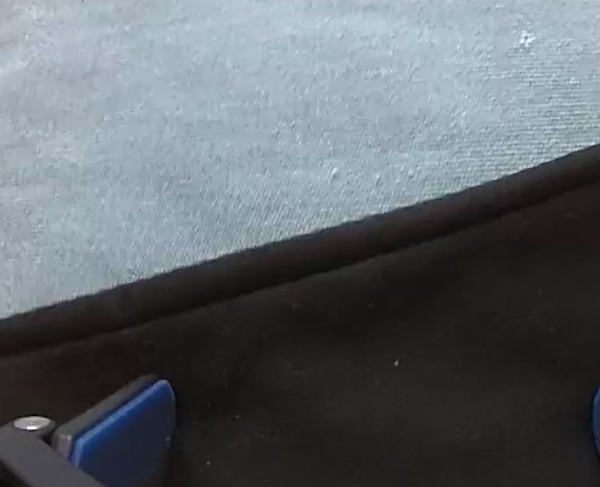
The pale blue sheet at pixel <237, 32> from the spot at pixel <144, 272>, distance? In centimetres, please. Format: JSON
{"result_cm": 8.0}

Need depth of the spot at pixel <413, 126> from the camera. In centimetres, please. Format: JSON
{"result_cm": 17.3}

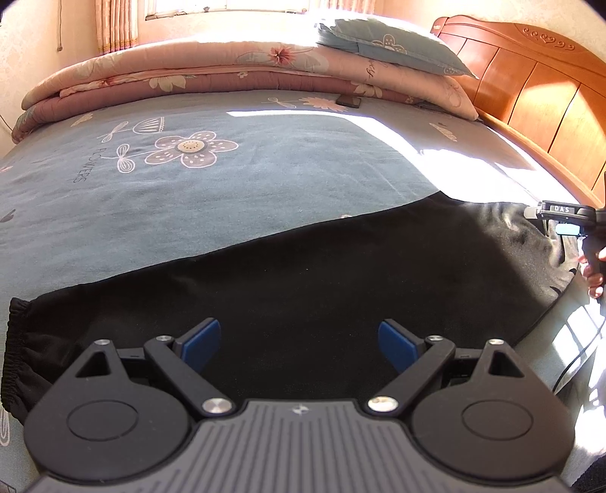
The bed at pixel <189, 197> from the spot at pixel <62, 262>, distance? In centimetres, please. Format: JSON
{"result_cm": 19.9}

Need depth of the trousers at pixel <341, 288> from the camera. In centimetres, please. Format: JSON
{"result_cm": 27.7}

